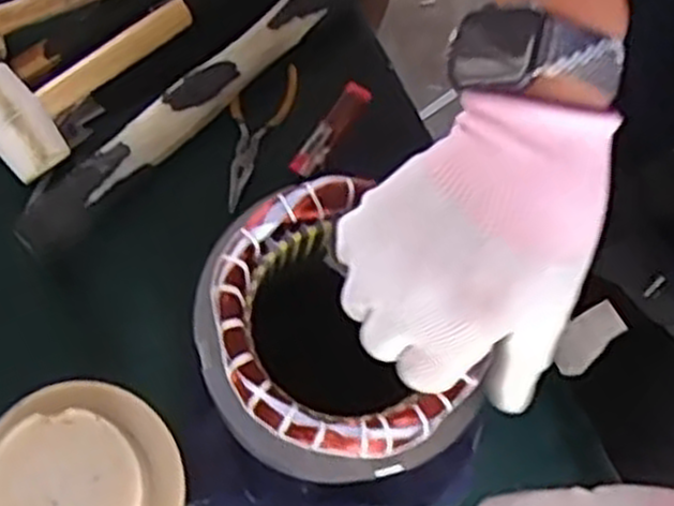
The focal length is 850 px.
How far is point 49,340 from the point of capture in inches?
22.95

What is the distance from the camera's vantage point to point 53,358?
1.911 feet

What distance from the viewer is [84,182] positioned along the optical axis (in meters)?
0.567

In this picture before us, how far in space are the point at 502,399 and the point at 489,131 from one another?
0.417 ft

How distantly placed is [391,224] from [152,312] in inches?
10.97

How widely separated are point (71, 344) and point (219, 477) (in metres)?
0.148

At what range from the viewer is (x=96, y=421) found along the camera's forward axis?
41.6 centimetres

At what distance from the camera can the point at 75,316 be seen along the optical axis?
59.0cm

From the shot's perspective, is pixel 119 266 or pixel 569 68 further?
pixel 119 266

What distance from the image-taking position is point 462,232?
0.359 meters

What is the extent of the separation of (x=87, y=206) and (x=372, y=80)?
243 millimetres

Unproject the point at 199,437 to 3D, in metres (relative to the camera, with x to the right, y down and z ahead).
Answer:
(-0.087, 0.117, 0.533)

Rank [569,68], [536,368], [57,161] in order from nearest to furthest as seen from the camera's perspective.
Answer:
1. [569,68]
2. [536,368]
3. [57,161]

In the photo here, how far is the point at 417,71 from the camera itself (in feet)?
5.102

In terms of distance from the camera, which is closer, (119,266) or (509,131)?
(509,131)

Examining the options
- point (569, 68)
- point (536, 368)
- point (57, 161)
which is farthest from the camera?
point (57, 161)

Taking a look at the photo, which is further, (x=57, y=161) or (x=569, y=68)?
(x=57, y=161)

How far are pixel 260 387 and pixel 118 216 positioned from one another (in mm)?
238

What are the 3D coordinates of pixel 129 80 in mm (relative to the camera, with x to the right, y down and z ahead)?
(-155, -128, 613)

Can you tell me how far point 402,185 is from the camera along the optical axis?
386mm

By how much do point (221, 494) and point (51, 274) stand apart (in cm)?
19.5

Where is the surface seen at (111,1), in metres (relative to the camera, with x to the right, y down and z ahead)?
(-0.169, -0.189, 0.615)

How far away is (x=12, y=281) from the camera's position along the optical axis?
0.578 meters
